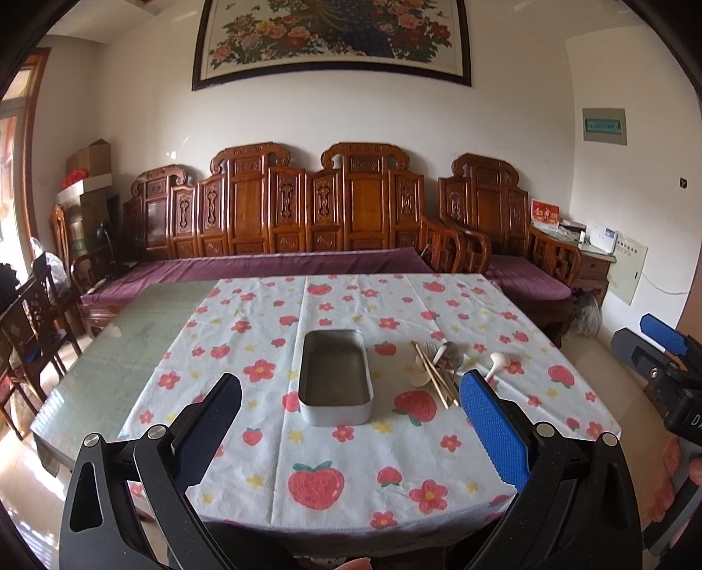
Which lies at a shorter distance from the camera: the surface at 381,143 or the surface at 453,328?
=> surface at 453,328
Report the depth value at the surface at 388,430. Answer in metres. Number only.
=> 0.41
Depth check: which is nearer the camera, the surface at 463,339 or the surface at 452,97?
=> surface at 463,339
